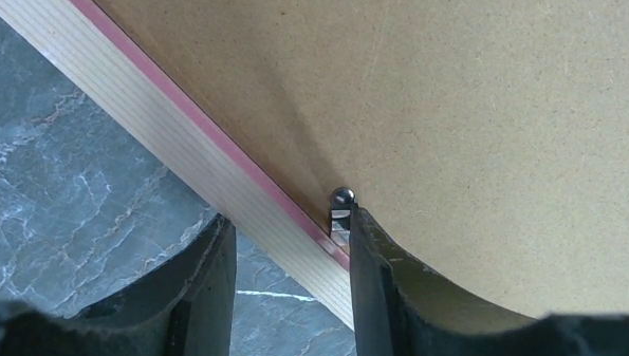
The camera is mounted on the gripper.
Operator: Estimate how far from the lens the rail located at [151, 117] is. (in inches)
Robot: 4.9 inches
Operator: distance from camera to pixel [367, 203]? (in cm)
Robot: 15.1 centimeters
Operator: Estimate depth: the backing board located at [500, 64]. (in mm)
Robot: 130 millimeters
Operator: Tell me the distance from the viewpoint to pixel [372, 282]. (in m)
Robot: 0.098 meters
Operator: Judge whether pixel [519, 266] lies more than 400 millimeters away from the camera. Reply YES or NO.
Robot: NO
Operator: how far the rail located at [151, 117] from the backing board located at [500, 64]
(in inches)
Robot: 3.9 inches
